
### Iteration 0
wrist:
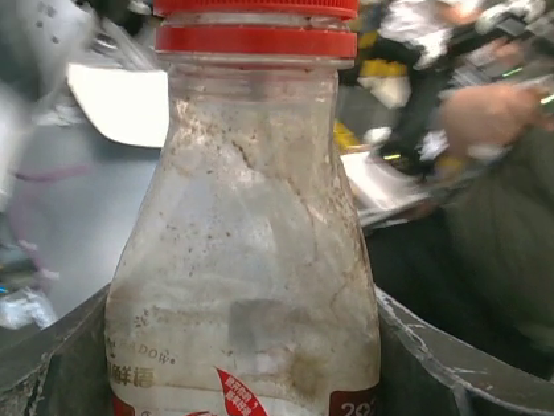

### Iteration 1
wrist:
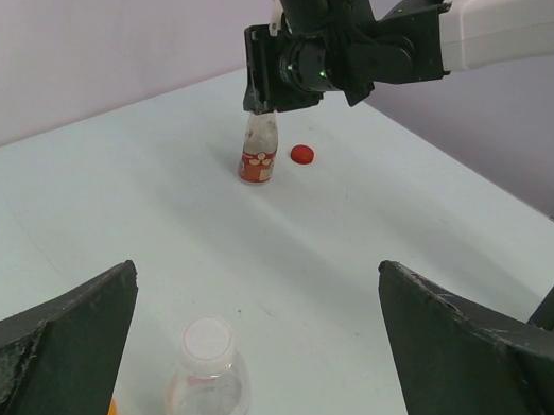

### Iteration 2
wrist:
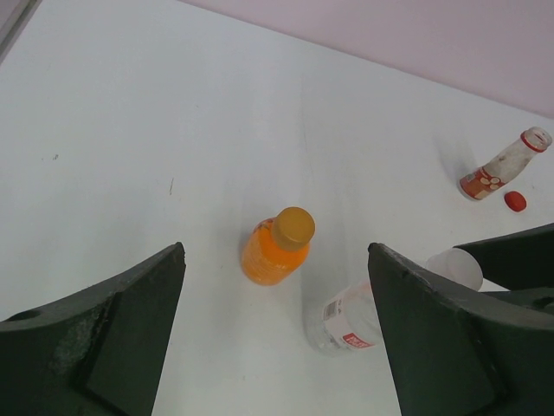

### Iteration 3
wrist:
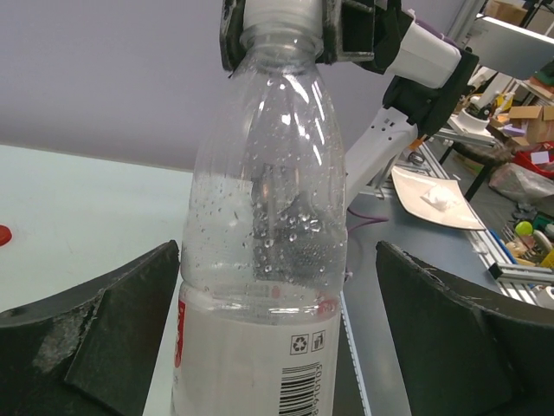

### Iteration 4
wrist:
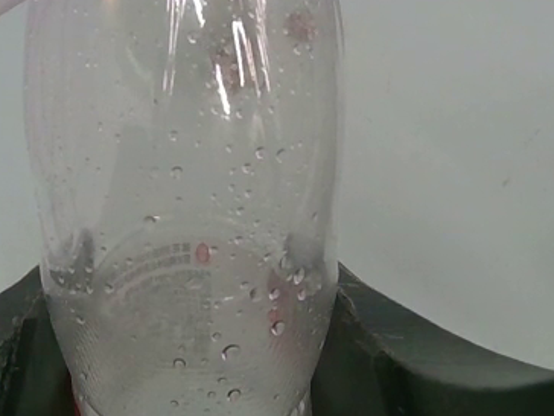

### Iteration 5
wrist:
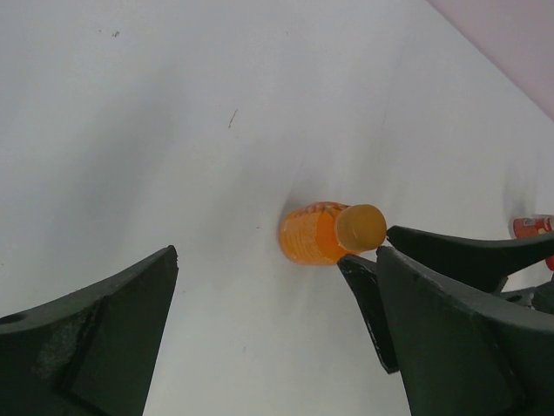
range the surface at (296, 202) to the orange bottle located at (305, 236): 8.0 centimeters.
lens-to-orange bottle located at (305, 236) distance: 32.2 centimeters.
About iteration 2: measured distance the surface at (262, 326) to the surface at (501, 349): 35.3 centimeters.
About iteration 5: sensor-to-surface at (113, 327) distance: 9.1 centimeters.
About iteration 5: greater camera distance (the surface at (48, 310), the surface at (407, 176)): The surface at (407, 176).
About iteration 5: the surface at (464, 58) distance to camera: 58.4 centimeters.
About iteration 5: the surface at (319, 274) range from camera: 39.4 centimeters.
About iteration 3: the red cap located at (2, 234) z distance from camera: 52.9 centimeters.
